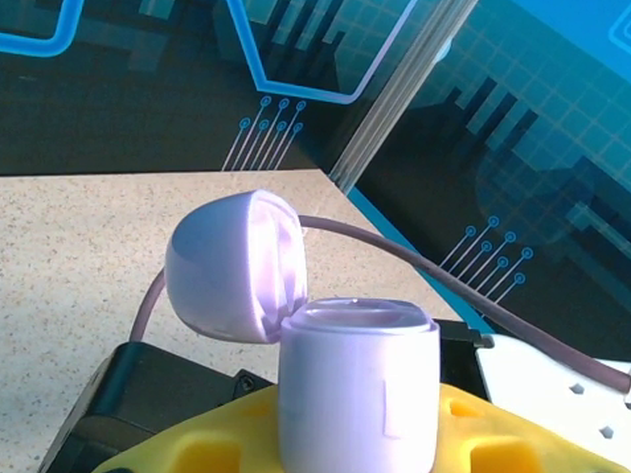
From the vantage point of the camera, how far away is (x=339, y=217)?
84.4 centimetres

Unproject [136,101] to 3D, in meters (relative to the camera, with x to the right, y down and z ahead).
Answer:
(-0.203, -0.155, 0.597)

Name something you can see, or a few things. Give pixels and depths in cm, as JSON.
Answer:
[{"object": "lavender charging case", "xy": [359, 402], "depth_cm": 6.1}]

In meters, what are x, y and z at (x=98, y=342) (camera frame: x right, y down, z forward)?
(-0.190, 0.094, 0.467)

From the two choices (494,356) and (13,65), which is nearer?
(494,356)

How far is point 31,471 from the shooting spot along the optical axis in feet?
1.21

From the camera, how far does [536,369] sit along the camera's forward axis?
0.656 feet

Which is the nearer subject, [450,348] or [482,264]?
[450,348]

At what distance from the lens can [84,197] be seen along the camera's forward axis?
593 millimetres

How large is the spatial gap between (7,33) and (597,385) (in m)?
0.52

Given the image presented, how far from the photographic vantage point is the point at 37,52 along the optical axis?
492 mm

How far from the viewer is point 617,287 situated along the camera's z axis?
704 millimetres

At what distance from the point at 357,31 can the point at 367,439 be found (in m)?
0.75

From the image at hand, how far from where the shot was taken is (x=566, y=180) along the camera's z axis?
732mm

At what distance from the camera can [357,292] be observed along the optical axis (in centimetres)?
71.3

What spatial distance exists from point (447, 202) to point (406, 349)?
2.733ft

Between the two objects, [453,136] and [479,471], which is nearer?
[479,471]
